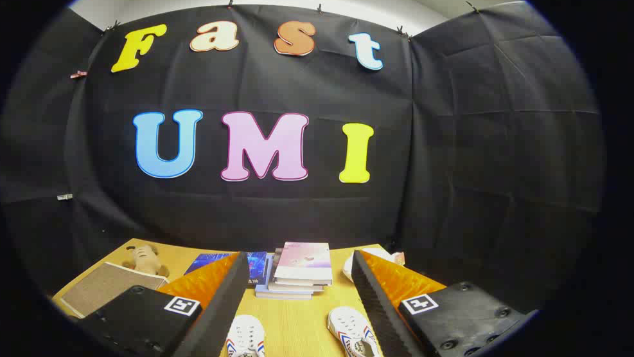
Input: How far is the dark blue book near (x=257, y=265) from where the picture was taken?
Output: 56.9 centimeters
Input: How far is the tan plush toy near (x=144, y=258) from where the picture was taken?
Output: 47.0 centimeters
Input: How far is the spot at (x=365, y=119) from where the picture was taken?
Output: 91.9 centimeters
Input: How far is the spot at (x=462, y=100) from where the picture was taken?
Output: 73.6 centimeters
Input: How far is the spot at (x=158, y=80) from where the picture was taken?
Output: 65.4 centimeters
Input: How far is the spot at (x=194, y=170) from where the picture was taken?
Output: 75.8 centimeters
